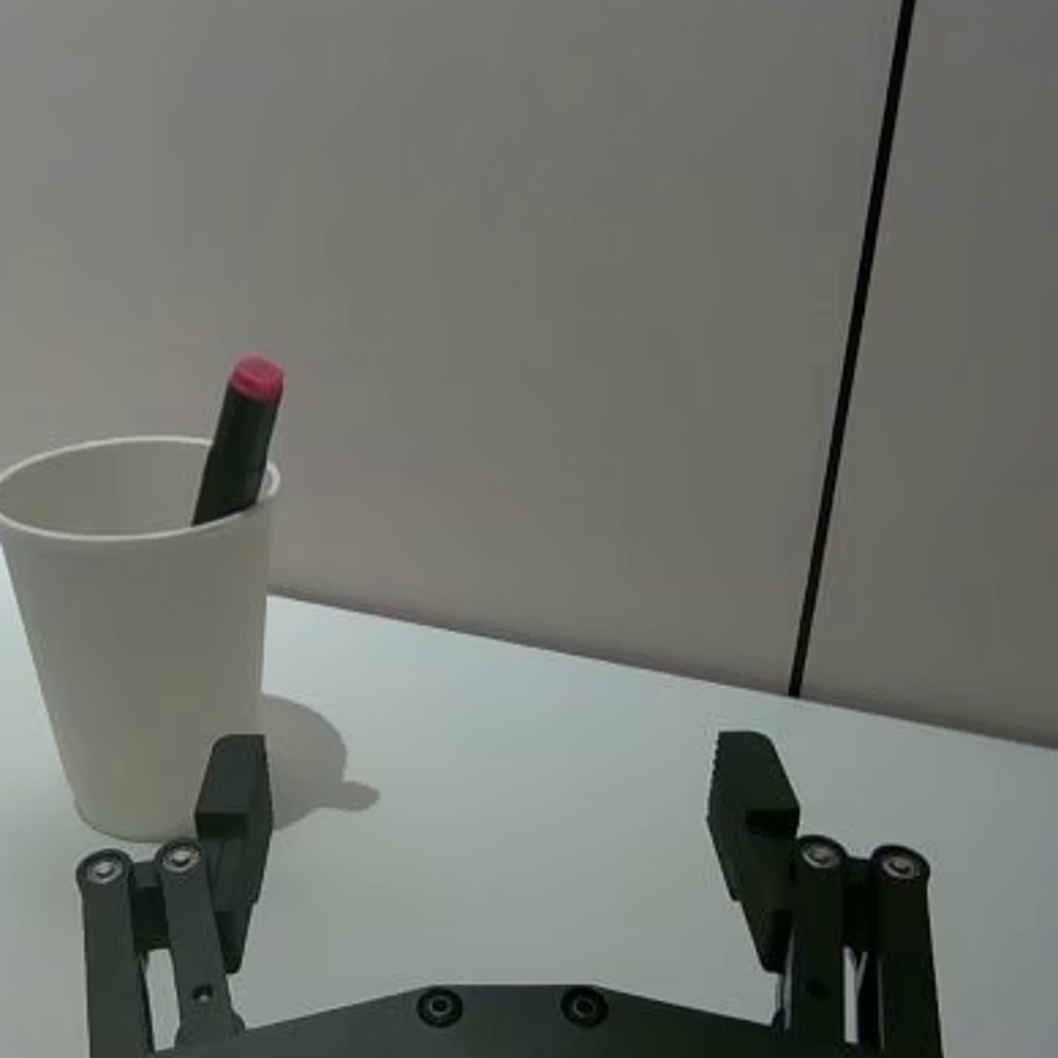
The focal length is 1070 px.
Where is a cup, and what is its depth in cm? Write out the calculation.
Position in the image: (142, 605)
Edges: (36, 666), (266, 599)
Apparent size = √((266 - 36)² + (666 - 599)²) = 240 px
Real size ≈ 7.1 cm
Distance = focal length × real size / apparent size = 1070 × 7.1 / 240 = 31.7 cm
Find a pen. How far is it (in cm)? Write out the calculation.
Position in the image: (235, 469)
Edges: (222, 519), (262, 358)
Apparent size = √((262 - 222)² + (519 - 358)²) = 166 px
Real size ≈ 4.8 cm
Distance = focal length × real size / apparent size = 1070 × 4.8 / 166 = 30.9 cm
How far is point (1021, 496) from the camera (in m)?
0.377
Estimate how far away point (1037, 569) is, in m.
0.384
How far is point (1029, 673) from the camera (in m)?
0.400
